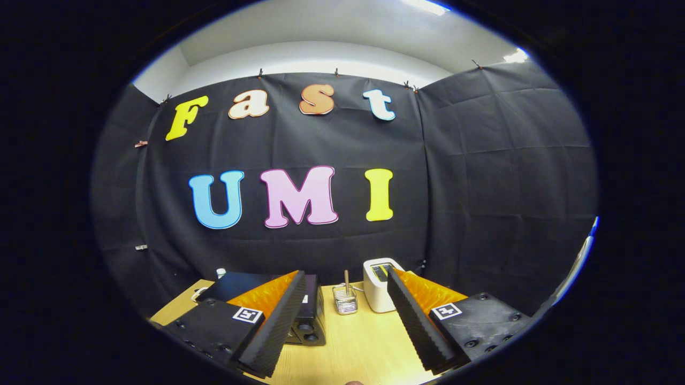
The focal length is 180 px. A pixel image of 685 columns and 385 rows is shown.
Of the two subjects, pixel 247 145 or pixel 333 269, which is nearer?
pixel 247 145

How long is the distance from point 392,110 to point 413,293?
1.23 meters

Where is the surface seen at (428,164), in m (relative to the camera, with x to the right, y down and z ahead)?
(0.541, -0.264, 1.058)

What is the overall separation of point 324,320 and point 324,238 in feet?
1.64

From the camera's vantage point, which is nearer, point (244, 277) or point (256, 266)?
point (244, 277)

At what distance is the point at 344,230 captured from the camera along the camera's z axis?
0.89m

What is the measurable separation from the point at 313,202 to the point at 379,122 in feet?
2.26

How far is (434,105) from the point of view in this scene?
0.95m

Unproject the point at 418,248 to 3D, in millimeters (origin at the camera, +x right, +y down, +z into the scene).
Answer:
(470, 371, 1041)

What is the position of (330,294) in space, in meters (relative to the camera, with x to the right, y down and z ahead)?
(-0.066, 0.454, 0.626)

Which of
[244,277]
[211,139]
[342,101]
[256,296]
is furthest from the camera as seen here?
[342,101]

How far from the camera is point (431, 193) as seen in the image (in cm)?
104.4

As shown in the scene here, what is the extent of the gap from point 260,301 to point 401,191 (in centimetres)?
99.9

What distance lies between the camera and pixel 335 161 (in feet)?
2.93

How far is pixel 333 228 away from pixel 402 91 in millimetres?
1252

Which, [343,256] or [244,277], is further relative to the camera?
[343,256]

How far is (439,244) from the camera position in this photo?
98.2cm

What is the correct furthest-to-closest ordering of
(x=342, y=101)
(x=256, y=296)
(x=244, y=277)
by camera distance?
(x=342, y=101) → (x=244, y=277) → (x=256, y=296)

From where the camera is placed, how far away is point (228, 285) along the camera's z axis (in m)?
0.38

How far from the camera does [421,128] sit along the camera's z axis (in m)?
1.09

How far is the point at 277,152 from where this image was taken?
2.638 ft

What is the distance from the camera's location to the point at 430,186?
1054 mm

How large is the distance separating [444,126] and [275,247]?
4.219 ft
